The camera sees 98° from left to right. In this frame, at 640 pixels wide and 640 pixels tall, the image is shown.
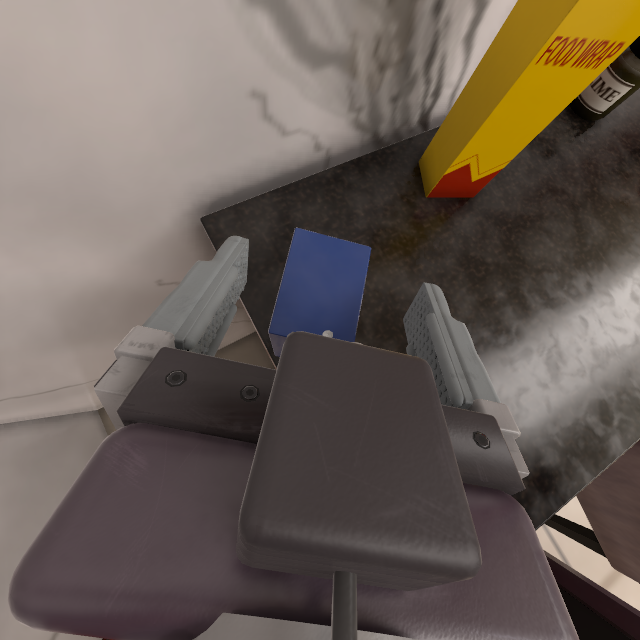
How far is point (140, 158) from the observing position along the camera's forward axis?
0.866ft

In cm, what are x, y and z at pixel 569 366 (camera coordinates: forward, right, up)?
(36.4, 32.6, -6.1)

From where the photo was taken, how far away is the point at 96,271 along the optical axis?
14.68 inches

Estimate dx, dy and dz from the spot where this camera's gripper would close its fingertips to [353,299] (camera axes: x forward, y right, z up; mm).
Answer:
(28, 15, -8)

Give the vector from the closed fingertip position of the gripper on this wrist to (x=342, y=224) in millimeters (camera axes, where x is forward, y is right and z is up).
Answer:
(209, 23, 104)

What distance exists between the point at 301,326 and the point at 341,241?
66 millimetres

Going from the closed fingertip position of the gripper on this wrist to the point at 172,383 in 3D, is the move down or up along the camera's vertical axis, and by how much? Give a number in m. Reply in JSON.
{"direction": "down", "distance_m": 0.036}

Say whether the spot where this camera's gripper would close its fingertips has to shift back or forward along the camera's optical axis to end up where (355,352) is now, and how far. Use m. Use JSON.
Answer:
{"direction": "back", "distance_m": 0.101}

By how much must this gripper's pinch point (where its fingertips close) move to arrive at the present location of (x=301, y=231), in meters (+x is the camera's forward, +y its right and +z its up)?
(0.034, -0.020, 0.039)

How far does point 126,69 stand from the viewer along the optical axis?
0.656 ft

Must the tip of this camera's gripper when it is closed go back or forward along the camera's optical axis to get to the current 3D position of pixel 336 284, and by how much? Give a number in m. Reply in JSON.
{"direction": "forward", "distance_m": 0.028}

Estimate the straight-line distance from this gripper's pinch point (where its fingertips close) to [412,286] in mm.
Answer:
233

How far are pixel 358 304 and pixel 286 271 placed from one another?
0.052m

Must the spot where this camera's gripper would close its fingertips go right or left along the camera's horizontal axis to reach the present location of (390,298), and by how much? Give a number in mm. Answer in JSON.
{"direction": "right", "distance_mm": 82}

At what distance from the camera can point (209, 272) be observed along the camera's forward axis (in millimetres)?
114

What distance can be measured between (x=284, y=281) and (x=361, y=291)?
2.02 inches

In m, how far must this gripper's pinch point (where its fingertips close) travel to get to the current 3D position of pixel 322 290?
0.027

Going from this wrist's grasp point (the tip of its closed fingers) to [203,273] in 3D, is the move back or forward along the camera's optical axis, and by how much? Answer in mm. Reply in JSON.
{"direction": "back", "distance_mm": 44}

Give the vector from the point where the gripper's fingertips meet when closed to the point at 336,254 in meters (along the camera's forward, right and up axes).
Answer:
(0.033, 0.004, 0.023)

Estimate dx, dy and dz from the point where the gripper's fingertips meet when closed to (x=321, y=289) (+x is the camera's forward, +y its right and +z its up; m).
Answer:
(0.026, -0.006, -0.001)
